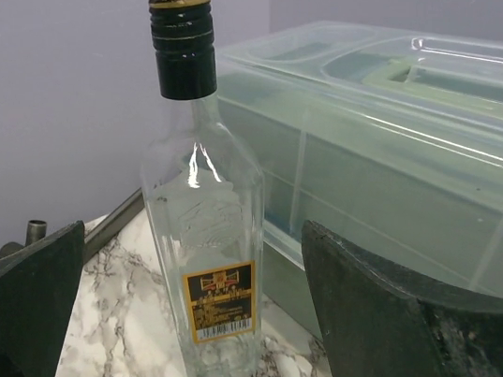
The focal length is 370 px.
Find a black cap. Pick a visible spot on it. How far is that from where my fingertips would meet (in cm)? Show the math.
Where the fingertips would meet: at (191, 232), depth ~ 14.9 cm
Black cap: at (181, 12), depth ~ 15.6 cm
Ahead = object depth - fingertip depth = 15.6 - 14.9 = 0.7 cm
Right of the fingertips ~ -0.5 cm
Down from the fingertips ~ -9.3 cm
Straight-line distance = sqrt(ahead**2 + right**2 + down**2) = sqrt(0.7**2 + (-0.5)**2 + (-9.3)**2) = 9.3 cm
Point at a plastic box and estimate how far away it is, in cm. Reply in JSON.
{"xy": [370, 124], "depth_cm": 19.5}
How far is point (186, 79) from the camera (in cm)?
17.1
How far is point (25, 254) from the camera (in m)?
0.109
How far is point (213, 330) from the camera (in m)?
0.249
